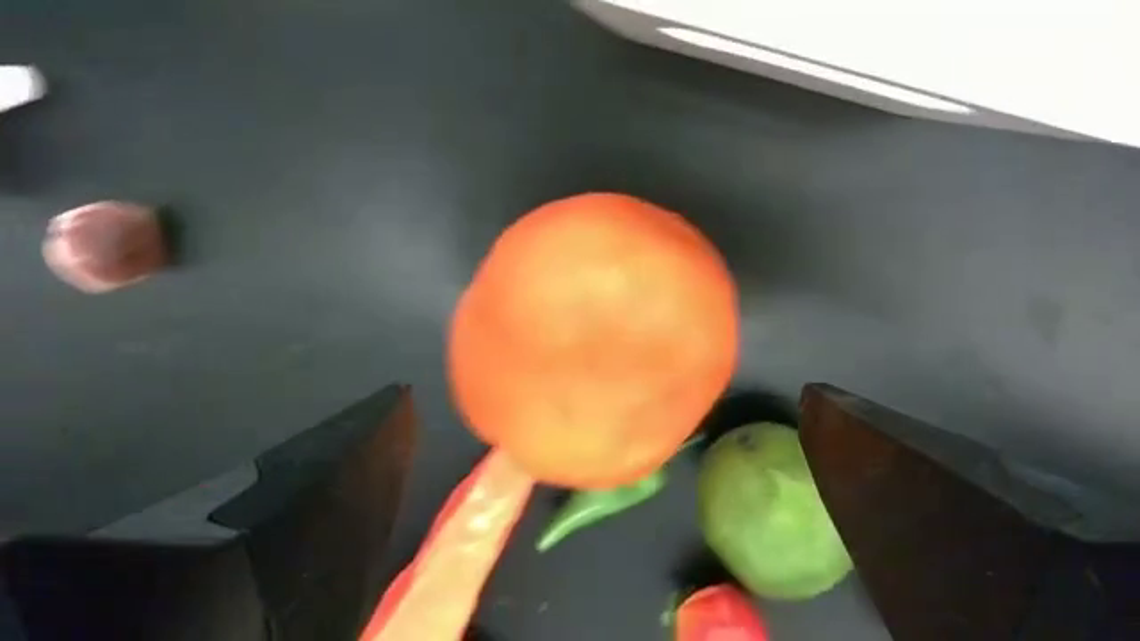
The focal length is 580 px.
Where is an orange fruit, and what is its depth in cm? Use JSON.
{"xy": [595, 330], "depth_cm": 12.7}
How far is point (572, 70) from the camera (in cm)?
17.2
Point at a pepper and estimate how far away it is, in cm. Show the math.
Pixel: (424, 608)
Endpoints: (424, 542), (487, 576)
Size in pixels = sqrt((487 - 424)**2 + (576 - 542)**2) = 72 px
Real size ~ 2.5 cm
Depth = focal length * real size / size in pixels = 580 * 2.5 / 72 = 20.1 cm
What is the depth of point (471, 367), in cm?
14.6
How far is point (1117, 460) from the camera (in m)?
0.182
